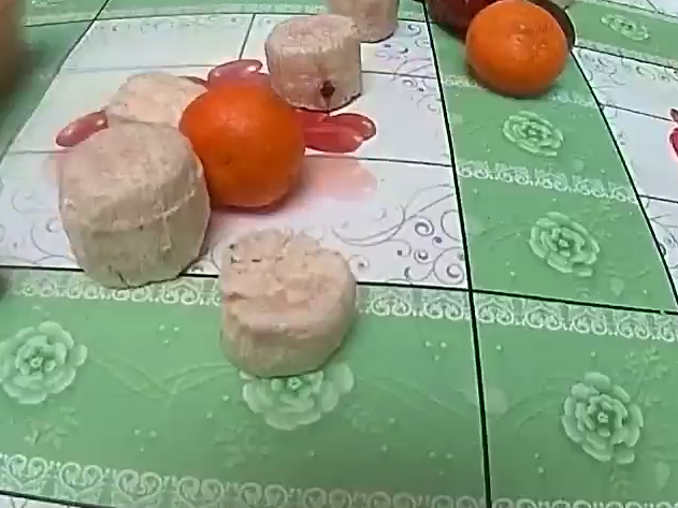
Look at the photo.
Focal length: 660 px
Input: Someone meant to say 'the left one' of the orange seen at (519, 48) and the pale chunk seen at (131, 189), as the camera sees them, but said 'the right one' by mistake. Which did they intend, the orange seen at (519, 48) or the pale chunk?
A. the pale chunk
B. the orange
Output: A
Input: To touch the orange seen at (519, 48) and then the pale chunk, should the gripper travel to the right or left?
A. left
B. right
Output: A
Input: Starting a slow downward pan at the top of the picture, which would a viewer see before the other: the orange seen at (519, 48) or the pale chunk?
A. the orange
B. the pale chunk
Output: A
